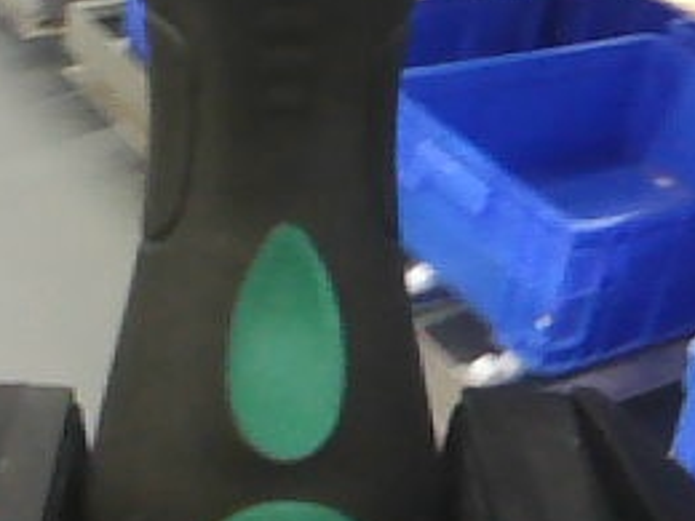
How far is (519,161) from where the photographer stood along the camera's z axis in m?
1.526

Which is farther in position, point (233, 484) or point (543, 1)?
point (543, 1)

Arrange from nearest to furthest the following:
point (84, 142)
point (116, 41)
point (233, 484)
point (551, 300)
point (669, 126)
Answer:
point (233, 484) < point (551, 300) < point (669, 126) < point (116, 41) < point (84, 142)

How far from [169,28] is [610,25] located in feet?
5.459

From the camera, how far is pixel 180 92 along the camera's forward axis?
11.2 cm

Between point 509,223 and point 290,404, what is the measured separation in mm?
1120

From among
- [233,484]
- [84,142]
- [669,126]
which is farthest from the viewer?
[84,142]

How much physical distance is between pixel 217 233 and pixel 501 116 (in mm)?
1386

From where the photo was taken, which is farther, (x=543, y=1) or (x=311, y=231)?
(x=543, y=1)

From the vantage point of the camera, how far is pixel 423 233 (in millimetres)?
1313

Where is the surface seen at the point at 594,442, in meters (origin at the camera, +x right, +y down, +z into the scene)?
(0.019, 0.014, 0.108)

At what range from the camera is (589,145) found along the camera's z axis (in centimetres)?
159.1

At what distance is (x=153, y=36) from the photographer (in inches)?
4.47

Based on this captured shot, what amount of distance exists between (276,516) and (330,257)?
21 millimetres

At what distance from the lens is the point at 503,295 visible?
4.104 ft

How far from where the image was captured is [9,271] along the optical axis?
1927 millimetres

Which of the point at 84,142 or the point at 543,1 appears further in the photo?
the point at 84,142

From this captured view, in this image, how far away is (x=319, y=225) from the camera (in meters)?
0.112

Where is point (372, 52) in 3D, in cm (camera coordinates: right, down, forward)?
(0.2, -1.8, 11.3)

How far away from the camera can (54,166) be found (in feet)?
7.061

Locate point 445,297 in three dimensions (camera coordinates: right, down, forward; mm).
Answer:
(97, 37, 1337)

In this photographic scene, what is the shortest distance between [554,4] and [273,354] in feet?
5.295
